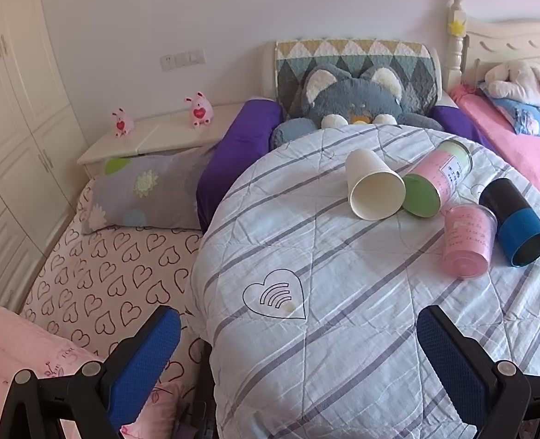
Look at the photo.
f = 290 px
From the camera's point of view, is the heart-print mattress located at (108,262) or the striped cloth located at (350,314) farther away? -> The heart-print mattress
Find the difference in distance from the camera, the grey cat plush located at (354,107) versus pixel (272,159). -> About 17.2 in
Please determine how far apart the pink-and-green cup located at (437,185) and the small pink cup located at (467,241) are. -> About 3.4 in
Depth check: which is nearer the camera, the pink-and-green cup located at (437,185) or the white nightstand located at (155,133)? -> The pink-and-green cup
